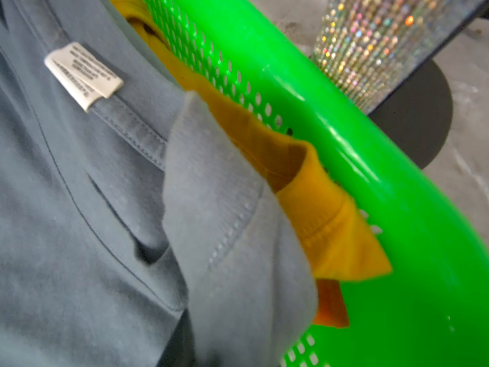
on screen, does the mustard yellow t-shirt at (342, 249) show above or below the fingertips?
Above

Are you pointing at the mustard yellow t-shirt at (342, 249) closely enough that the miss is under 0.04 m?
No

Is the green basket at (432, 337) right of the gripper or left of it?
Right

